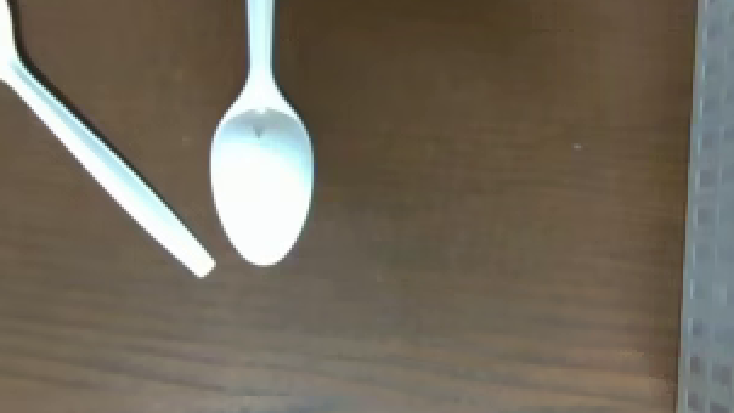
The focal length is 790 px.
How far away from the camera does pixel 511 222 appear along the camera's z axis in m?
0.30

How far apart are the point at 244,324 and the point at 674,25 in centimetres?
19.9

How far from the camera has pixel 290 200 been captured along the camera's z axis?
0.956 ft

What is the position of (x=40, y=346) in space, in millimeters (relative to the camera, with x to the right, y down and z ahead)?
(-120, 52, 290)

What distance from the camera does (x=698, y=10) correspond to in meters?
0.30

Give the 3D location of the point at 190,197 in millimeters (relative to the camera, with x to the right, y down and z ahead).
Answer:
(-65, -3, 295)

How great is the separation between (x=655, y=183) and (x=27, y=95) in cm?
23.6

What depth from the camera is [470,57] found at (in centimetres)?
30.1

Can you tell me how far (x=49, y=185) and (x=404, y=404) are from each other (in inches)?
6.08

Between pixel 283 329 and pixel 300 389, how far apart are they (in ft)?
0.08

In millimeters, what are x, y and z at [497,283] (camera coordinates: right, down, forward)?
(49, 29, 297)

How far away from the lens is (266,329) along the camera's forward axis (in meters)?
0.29

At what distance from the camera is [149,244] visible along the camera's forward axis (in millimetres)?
294

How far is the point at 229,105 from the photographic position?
29.7cm

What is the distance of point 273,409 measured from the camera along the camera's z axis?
292 millimetres

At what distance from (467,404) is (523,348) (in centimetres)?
3.0

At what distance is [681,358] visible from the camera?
0.971 feet

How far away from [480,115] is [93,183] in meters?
0.15
